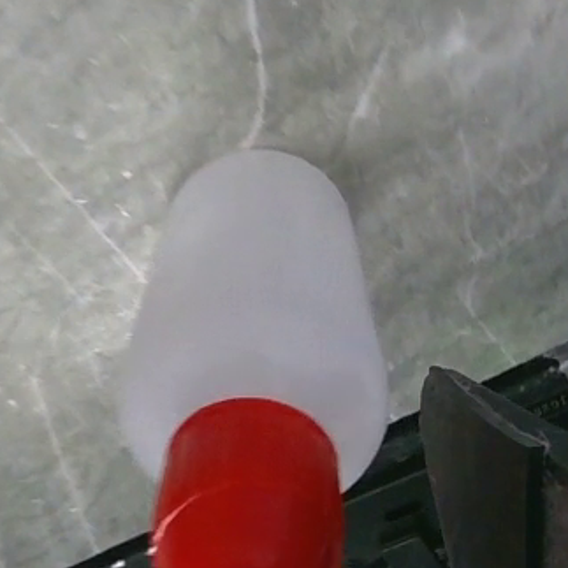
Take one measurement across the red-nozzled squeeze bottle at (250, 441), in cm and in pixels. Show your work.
Actual span ~ 5.3 cm
Edges: (134, 454), (384, 427)
Span in pixels = sqrt((384 - 134)**2 + (454 - 427)**2) = 251 px
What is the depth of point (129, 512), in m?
0.312
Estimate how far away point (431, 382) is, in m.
0.144
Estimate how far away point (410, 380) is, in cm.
27.4
